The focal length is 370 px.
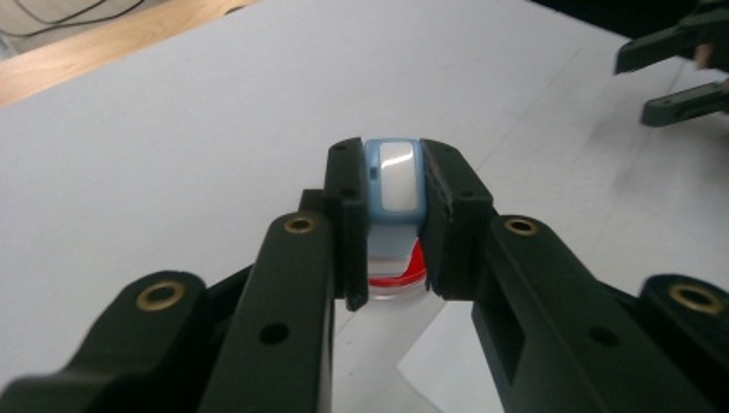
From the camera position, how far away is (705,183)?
290 millimetres

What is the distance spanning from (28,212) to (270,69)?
201 millimetres

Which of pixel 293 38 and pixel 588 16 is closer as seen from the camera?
pixel 293 38

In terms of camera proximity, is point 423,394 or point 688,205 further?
point 688,205

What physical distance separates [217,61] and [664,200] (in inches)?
14.82

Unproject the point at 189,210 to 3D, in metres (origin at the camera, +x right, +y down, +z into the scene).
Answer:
(-0.110, 0.003, 0.234)

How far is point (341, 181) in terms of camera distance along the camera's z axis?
9.2 centimetres

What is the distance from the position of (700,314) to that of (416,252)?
0.16 metres

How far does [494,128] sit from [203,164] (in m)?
0.23

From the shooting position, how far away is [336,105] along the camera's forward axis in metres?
0.31

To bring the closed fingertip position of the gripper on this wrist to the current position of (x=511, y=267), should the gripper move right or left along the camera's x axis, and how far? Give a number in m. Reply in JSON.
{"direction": "right", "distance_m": 0.022}

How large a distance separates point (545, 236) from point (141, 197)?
242 millimetres

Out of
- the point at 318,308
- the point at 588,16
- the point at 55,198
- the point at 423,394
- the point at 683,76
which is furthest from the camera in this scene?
the point at 588,16

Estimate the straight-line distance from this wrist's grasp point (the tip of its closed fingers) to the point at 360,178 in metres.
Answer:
0.01

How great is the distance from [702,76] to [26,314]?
1.926 feet

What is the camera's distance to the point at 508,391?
2.77 inches

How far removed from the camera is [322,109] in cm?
30.2

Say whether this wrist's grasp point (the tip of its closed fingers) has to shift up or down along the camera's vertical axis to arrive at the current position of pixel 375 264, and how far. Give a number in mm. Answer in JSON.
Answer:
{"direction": "down", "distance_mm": 23}

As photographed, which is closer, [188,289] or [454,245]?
[188,289]

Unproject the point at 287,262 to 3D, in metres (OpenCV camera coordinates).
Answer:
(-0.014, 0.010, 0.068)

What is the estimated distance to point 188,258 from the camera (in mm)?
215

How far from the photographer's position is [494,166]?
0.28 m

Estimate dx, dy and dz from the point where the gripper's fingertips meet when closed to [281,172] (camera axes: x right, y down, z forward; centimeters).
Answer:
(-6.3, -1.9, 15.1)

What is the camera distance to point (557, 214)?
0.848ft

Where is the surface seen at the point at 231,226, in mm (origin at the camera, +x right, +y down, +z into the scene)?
(-83, 12, 231)

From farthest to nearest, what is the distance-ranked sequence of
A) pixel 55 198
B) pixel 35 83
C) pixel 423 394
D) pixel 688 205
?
pixel 35 83, pixel 688 205, pixel 55 198, pixel 423 394

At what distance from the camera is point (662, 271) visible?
238mm
